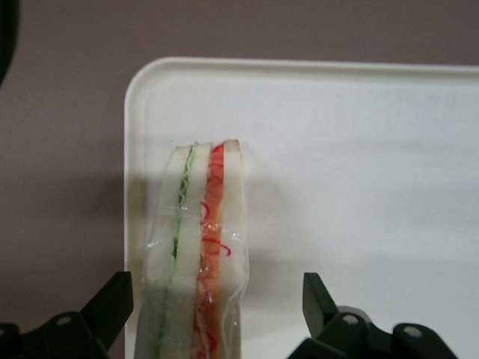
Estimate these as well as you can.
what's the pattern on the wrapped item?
lengthwise stripes, white, green and red-orange
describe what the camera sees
A plastic-wrapped sandwich lies on a white tray with rounded corners, with two black gripper jaws at the bottom of the view.
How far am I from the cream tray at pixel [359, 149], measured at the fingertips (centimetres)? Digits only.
13.2
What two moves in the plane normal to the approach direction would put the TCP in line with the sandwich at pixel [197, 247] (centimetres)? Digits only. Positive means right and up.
(-1.1, 2.2)
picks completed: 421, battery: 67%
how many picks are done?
421 picks
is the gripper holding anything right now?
no, nothing between the jaws
